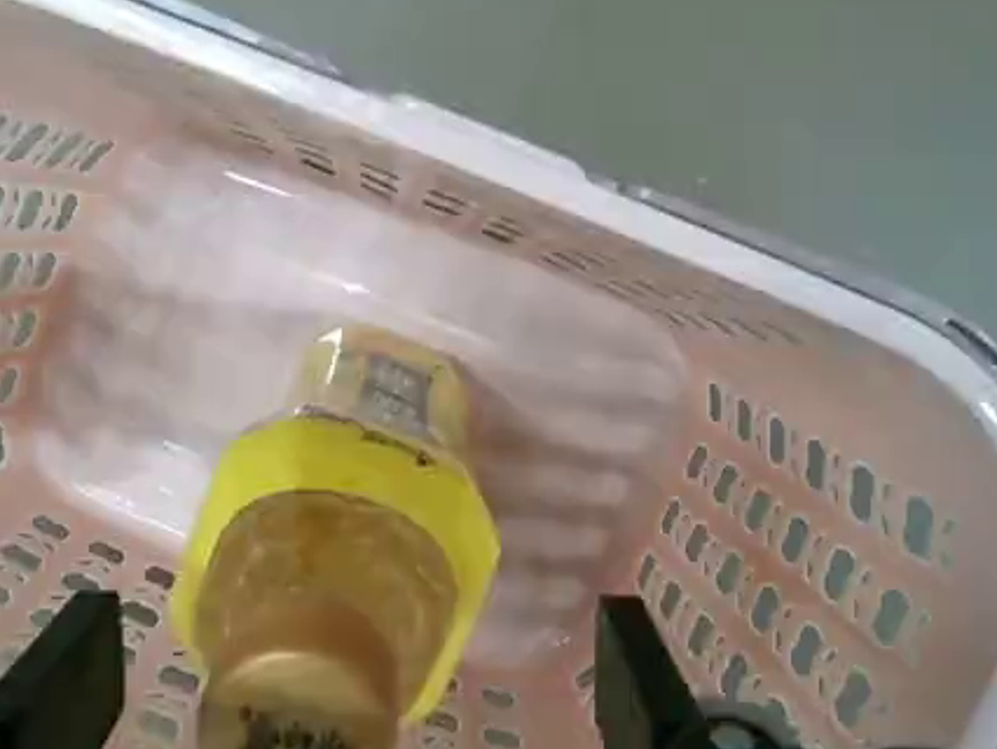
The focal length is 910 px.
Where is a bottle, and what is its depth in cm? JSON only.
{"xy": [342, 553], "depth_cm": 16.0}
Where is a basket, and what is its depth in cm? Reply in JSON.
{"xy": [15, 228], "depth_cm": 28.6}
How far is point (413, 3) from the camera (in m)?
0.33
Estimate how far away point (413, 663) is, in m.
0.15
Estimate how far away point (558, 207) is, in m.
0.17
